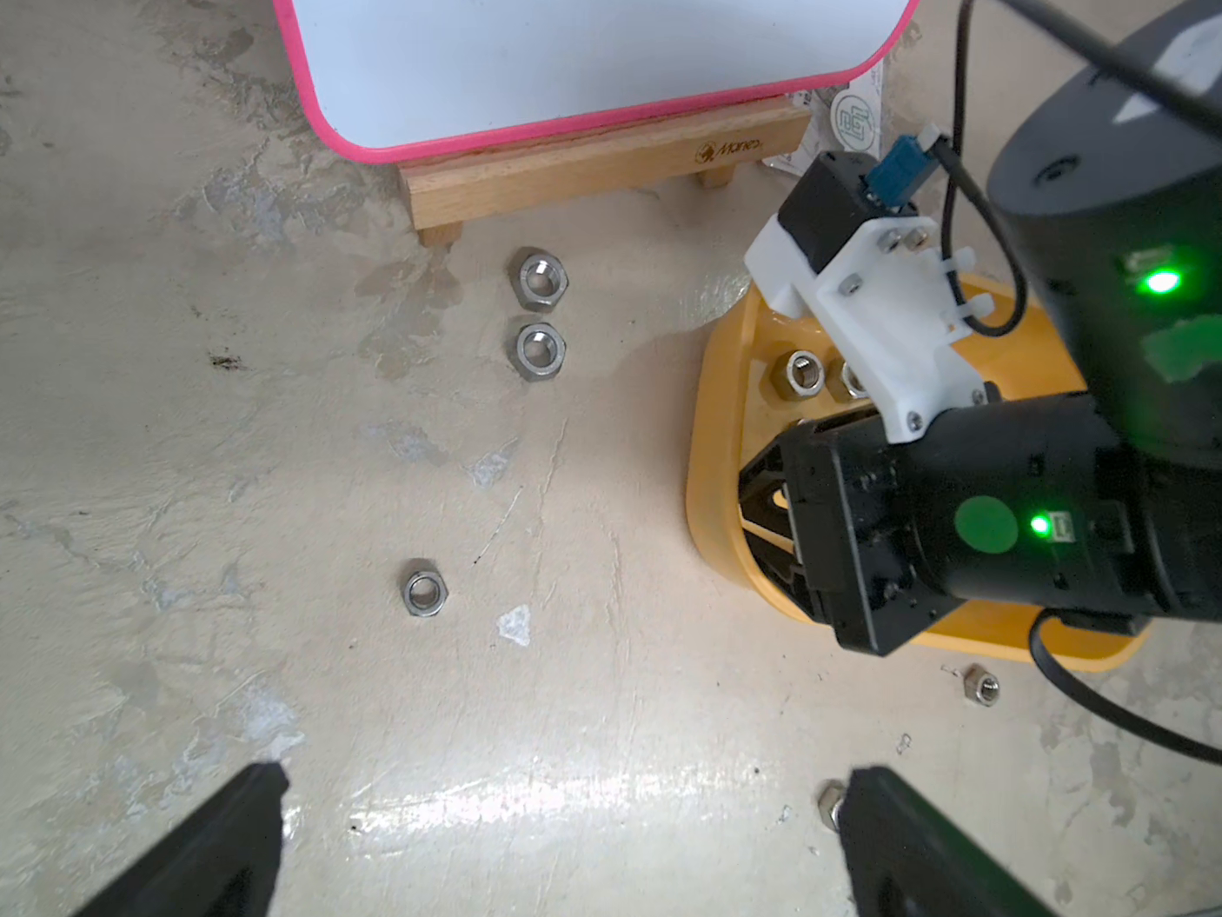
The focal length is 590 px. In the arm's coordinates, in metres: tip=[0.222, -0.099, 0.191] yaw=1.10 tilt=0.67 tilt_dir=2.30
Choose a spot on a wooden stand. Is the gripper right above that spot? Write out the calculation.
Wooden stand: pixel (469, 186)
Going straight down, the gripper lands at: (466, 643)
Gap right in the picture ≈ -0.009 m
Gap up in the picture ≈ 0.168 m
Picture right, in the arm's axes = (cos(yaw), sin(yaw)) = (cos(1.10), sin(1.10)) = (0.454, 0.891)
Picture up, in the arm's axes = (-sin(yaw), cos(yaw)) = (-0.891, 0.454)
Move = gap right × picture right + gap up × picture up = -0.009 × (0.454, 0.891) + 0.168 × (-0.891, 0.454) = (-0.154, 0.068) m
New position = tip + move = (0.222, -0.099) + (-0.154, 0.068) = (0.068, -0.031) m
Distance to move = √((-0.154)² + 0.068²) = 0.168 m
Lined up (within 0.02 m)? 0.168 ≥ 0.02, so no
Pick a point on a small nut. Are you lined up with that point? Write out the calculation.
Small nut: pixel (800, 371)
Going straight down, the gripper lands at: (466, 643)
Gap right in the picture ≈ 0.172 m
Gap up in the picture ≈ 0.128 m
Picture right, in the arm's axes = (cos(yaw), sin(yaw)) = (cos(1.10), sin(1.10)) = (0.454, 0.891)
Picture up, in the arm's axes = (-sin(yaw), cos(yaw)) = (-0.891, 0.454)
Move = gap right × picture right + gap up × picture up = 0.172 × (0.454, 0.891) + 0.128 × (-0.891, 0.454) = (-0.036, 0.211) m
New position = tip + move = (0.222, -0.099) + (-0.036, 0.211) = (0.186, 0.112) m
Distance to move = √((-0.036)² + 0.211²) = 0.214 m
Lined up (within 0.02 m)? 0.214 ≥ 0.02, so no
